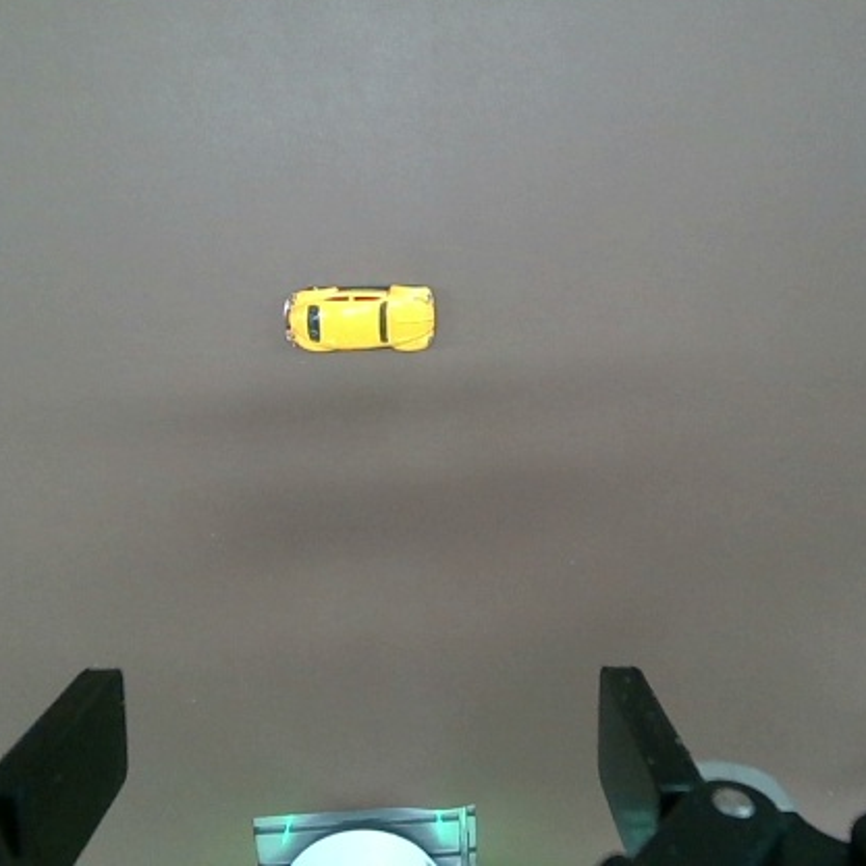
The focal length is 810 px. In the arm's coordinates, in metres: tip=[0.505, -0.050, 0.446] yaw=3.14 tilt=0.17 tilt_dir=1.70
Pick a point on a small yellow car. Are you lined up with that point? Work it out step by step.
Small yellow car: pixel (356, 316)
Where the gripper would land: (387, 313)
Gap right in the image ≈ -0.022 m
Gap up in the image ≈ -0.001 m
Image right, in the arm's axes = (cos(yaw), sin(yaw)) = (cos(3.14), sin(3.14)) = (-1.000, 0.002)
Image up, in the arm's axes = (-sin(yaw), cos(yaw)) = (-0.002, -1.000)
Move = gap right × image right + gap up × image up = -0.022 × (-1.000, 0.002) + (-0.001) × (-0.002, -1.000) = (0.022, 0.001) m
Goal = tip + move = (0.505, -0.050) + (0.022, 0.001) = (0.527, -0.049) m
Distance to move = √(0.022² + 0.001²) = 0.022 m
Lined up (within 0.02 m)? 0.022 ≥ 0.02, so no
